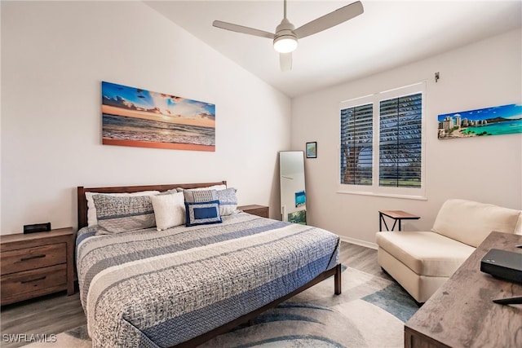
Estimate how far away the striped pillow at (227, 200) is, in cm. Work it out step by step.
Edges: (227, 188), (227, 215)
Actual size ≈ 37.0 cm
Apparent size = 215 − 188 = 27 px
Focal length ≈ 250 px
Distance from the camera = focal length × actual size ÷ apparent size = 250 × 37.0 ÷ 27 = 342.6 cm
